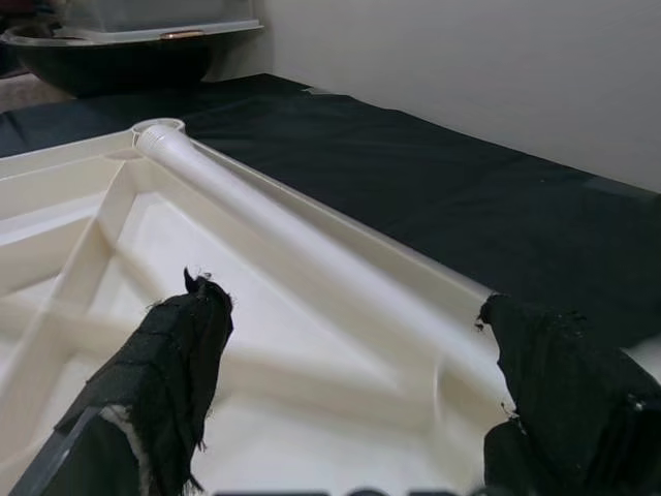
(1) In terms of depth, which comes first from the camera: the spot at column 463, row 210 or the spot at column 384, row 379? Tell me briefly.
Solution: The spot at column 384, row 379, I think.
(2) In terms of depth, which comes first from the camera: the spot at column 625, row 409 or the spot at column 323, row 178? Tell me briefly.
Solution: The spot at column 625, row 409, I think.
(3) In terms of depth, which comes first from the camera: the spot at column 246, row 80 or the spot at column 164, row 351? Tell me briefly.
Solution: The spot at column 164, row 351, I think.
(4) Give me the range from the camera to the spot at column 185, row 334. Tell me briefly.
Solution: It's roughly 3.0 inches from the lens.
(5) Report the point-to-point distance between the spot at column 384, row 379 and the spot at column 164, row 351. Tell me briefly.
Solution: Around 6.4 inches, point to point.
